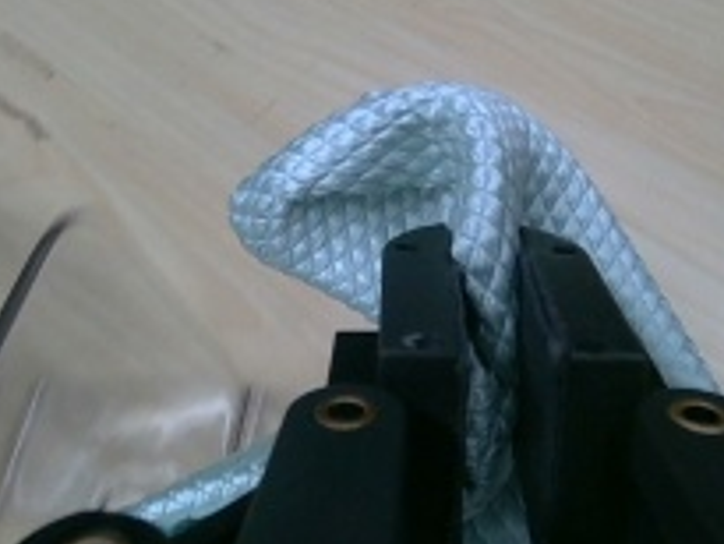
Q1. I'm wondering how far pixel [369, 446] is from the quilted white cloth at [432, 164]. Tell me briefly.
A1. I get 2.5 inches.

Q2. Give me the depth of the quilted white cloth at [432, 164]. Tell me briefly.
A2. It's 4.7 inches away.

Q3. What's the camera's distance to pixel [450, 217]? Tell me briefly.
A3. Close to 4.5 inches.

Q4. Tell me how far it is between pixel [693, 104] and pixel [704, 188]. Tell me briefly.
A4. roughly 1.6 inches

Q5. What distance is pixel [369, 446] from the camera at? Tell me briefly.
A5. The depth is 2.6 inches.

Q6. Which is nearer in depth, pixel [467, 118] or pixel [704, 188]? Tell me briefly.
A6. Pretty sure it's pixel [467, 118].

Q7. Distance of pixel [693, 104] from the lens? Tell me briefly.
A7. Approximately 11.5 inches.

